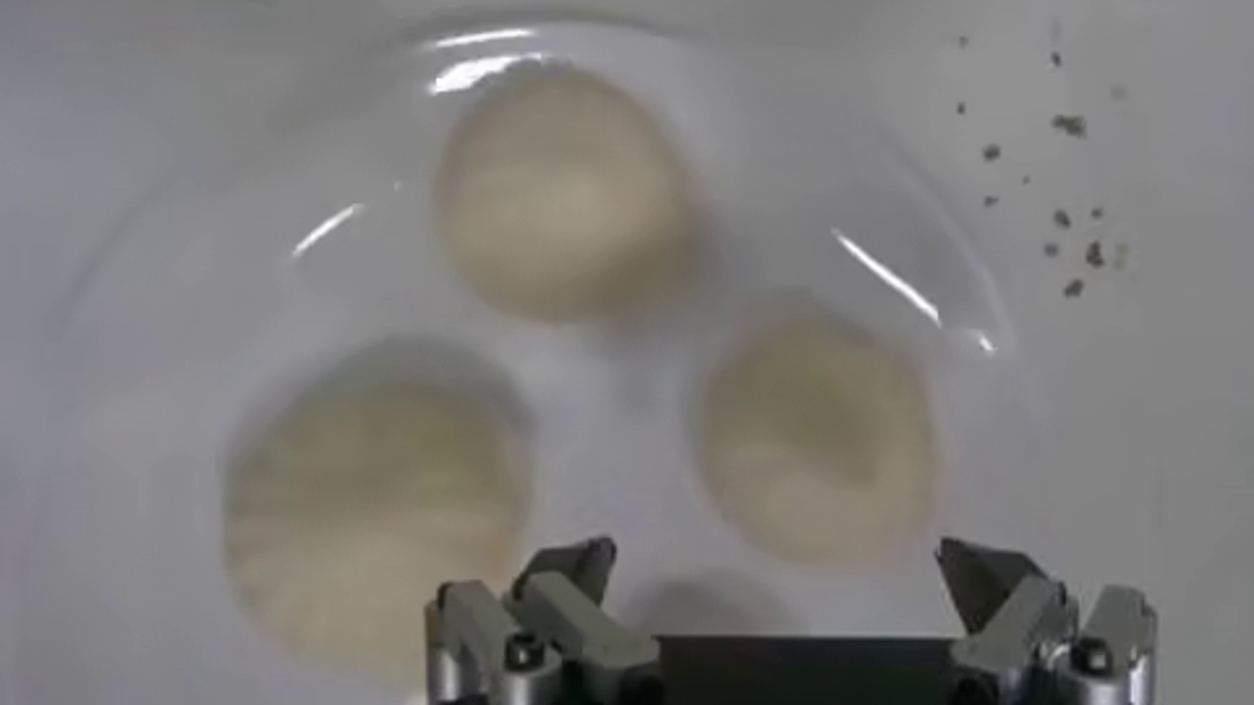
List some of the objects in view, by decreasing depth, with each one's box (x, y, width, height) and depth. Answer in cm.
beige round dough ball: [698, 316, 237, 248], 30.7 cm
beige round dough ball: [436, 65, 259, 256], 29.3 cm
beige round dough ball: [225, 386, 303, 298], 26.8 cm

